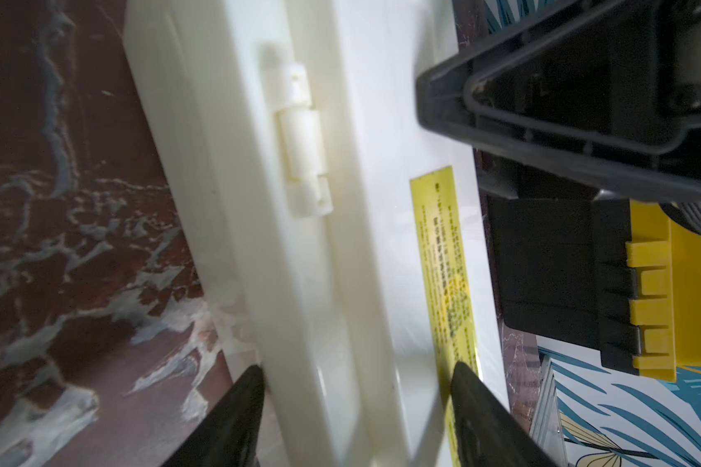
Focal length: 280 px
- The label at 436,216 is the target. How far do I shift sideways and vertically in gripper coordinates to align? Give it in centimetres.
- Right by 2.7 cm / up by 4.7 cm
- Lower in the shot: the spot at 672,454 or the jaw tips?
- The spot at 672,454
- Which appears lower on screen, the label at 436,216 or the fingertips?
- The fingertips
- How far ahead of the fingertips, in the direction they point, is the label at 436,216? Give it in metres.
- 0.020 m
